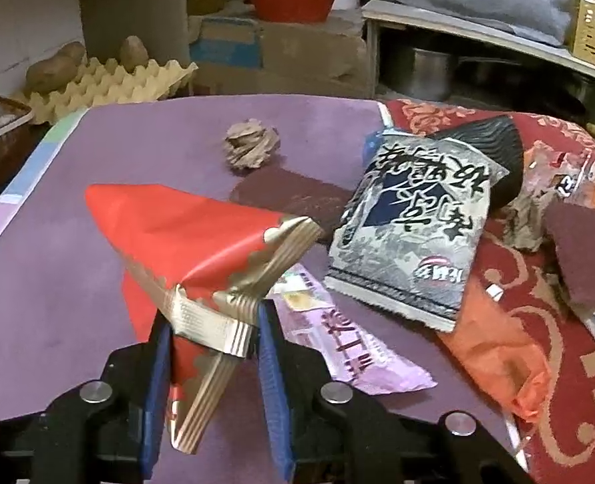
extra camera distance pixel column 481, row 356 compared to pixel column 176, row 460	3.9cm
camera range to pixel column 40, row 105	57.9cm
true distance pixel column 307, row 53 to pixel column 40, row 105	48.7cm
